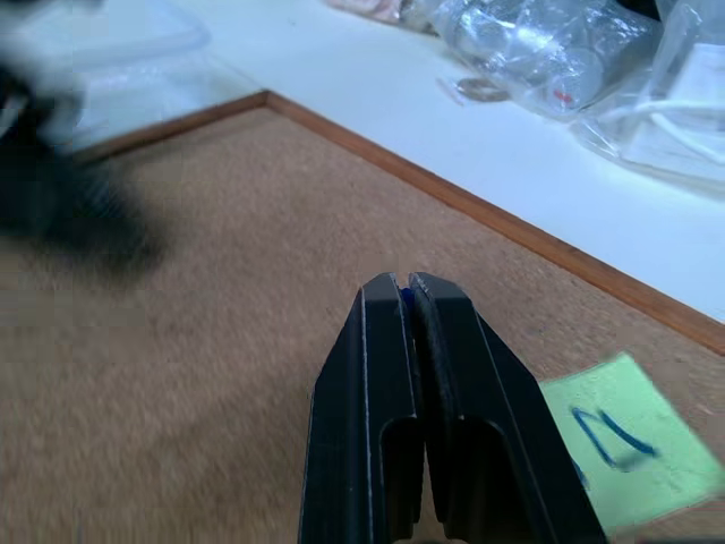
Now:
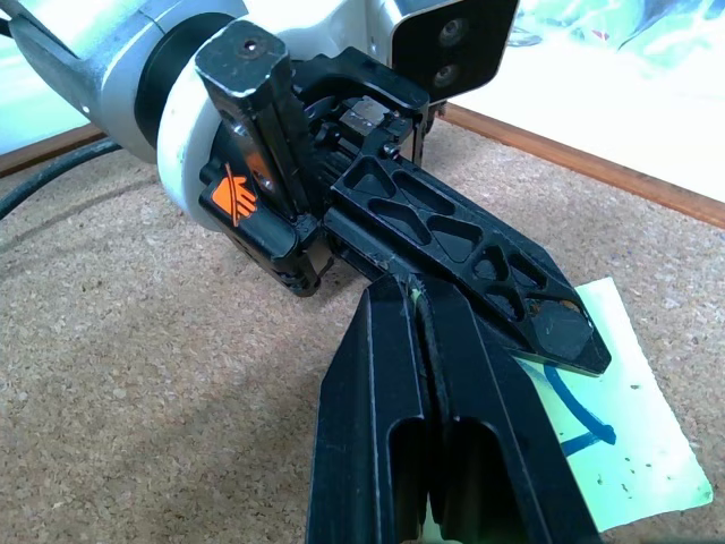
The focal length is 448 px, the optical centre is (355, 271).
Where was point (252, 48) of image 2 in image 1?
moved
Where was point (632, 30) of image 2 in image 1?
[592, 95]
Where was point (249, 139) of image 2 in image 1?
moved
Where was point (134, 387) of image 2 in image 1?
[48, 438]
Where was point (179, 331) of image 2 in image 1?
[103, 382]
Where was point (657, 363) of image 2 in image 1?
hidden
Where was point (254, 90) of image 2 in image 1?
moved
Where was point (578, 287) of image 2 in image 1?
hidden
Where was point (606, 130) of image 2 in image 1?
[551, 196]
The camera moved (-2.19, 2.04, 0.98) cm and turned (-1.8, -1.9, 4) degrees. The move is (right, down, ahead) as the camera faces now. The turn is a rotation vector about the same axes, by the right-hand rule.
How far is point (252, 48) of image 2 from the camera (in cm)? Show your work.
Same point in image 1: it moved, so can't triangulate
Depth by eye ≈ 9.1 cm
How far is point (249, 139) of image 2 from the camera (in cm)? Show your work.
Same point in image 1: it moved, so can't triangulate
Depth by eye ≈ 9.7 cm
